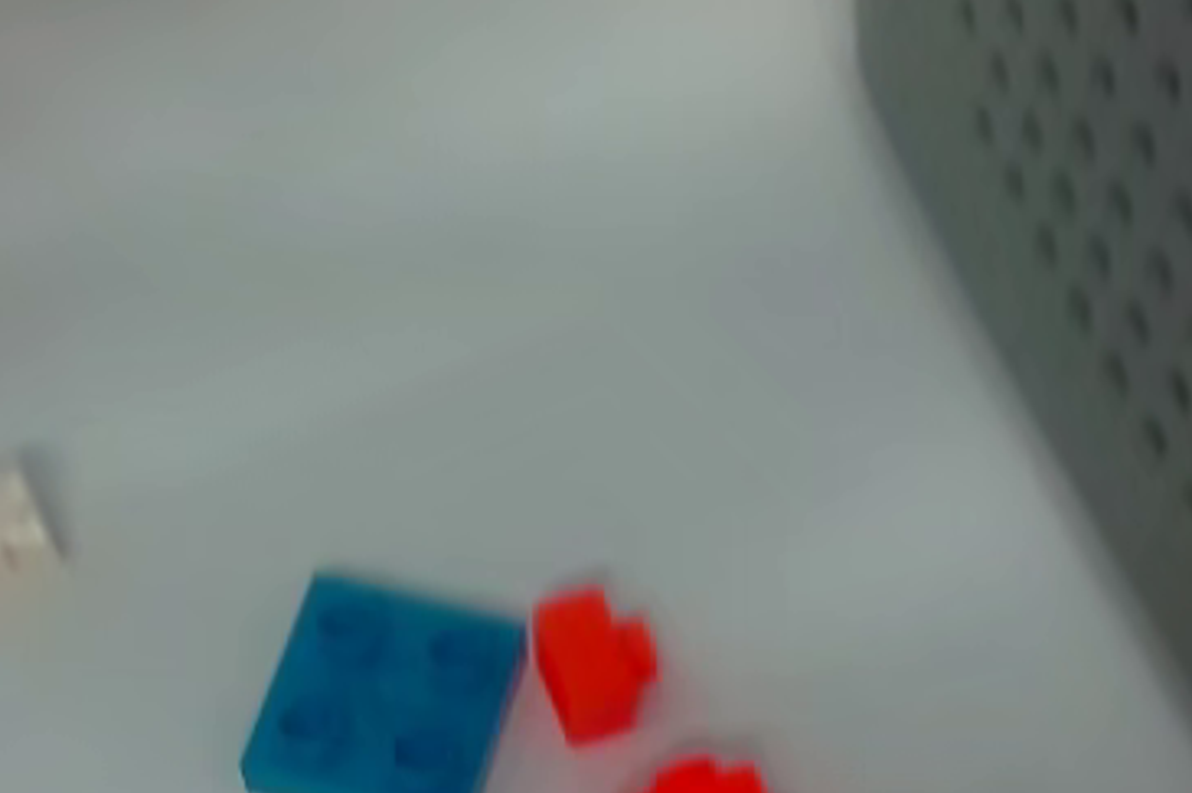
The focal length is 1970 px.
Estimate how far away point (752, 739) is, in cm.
27.1
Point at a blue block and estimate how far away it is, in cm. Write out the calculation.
Pixel: (390, 690)
Edges: (277, 678), (498, 736)
Size in pixels = √((498 − 277)² + (736 − 678)²) = 228 px
Real size ≈ 3.1 cm
Depth = focal length × real size / size in pixels = 1970 × 3.1 / 228 = 26.8 cm
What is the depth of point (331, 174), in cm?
31.6
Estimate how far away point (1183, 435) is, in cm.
23.9
